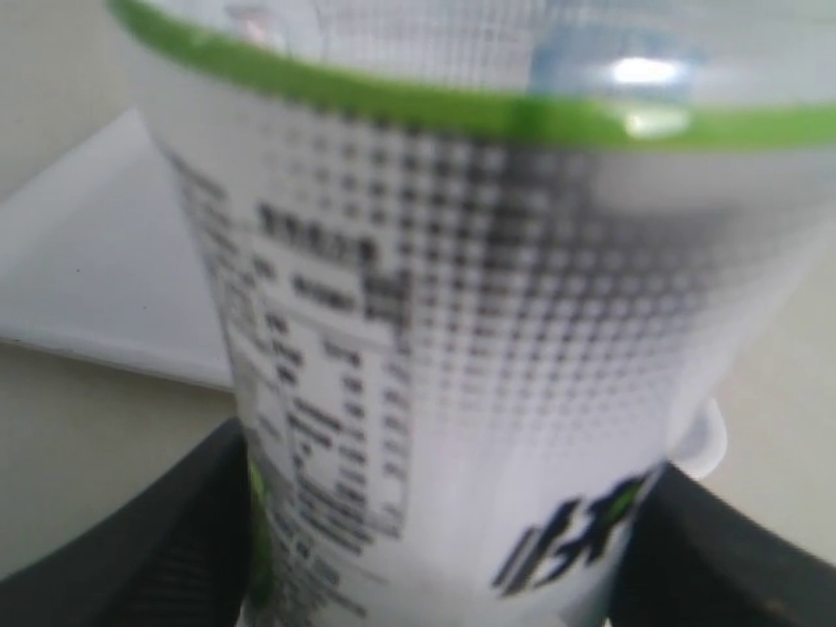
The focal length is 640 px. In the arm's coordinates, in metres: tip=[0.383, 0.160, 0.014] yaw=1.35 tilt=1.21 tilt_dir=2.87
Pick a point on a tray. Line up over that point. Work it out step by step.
Tray: at (92, 260)
Spot straight below the gripper: (378, 611)
Error right in the image ≈ -0.113 m
Error up in the image ≈ 0.120 m
Image right, in the arm's axes = (cos(yaw), sin(yaw)) = (cos(1.35), sin(1.35)) = (0.219, 0.976)
Image up, in the arm's axes = (-sin(yaw), cos(yaw)) = (-0.976, 0.219)
Move = error right × image right + error up × image up = -0.113 × (0.219, 0.976) + 0.120 × (-0.976, 0.219) = (-0.142, -0.084) m
New position = tip + move = (0.383, 0.160) + (-0.142, -0.084) = (0.241, 0.076) m
Distance to move = √((-0.142)² + (-0.084)²) = 0.165 m
Lined up already (within 0.02 m)? 0.165 ≥ 0.02, so no
